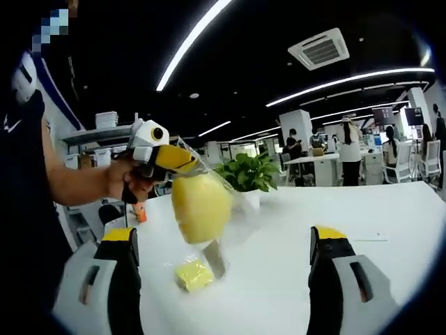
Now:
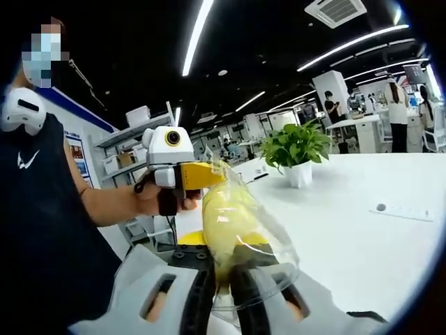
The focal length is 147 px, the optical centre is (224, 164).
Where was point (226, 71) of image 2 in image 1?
[198, 95]
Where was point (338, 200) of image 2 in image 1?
[282, 225]
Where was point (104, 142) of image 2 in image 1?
[69, 137]
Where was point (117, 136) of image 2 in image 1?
[83, 135]
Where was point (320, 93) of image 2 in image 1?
[285, 129]
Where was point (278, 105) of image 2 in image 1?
[241, 136]
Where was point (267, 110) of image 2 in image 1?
[229, 140]
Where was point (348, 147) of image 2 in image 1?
[305, 182]
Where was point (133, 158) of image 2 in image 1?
[93, 162]
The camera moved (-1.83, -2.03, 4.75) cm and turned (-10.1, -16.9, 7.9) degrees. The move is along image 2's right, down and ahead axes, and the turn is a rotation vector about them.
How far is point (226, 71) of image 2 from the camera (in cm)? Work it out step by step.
Same point in image 1: (198, 95)
Lens distortion: too large to triangulate
Depth ≈ 303.6 cm
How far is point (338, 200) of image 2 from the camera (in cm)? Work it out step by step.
Same point in image 1: (282, 225)
Lens distortion: too large to triangulate
Depth ≈ 42.1 cm
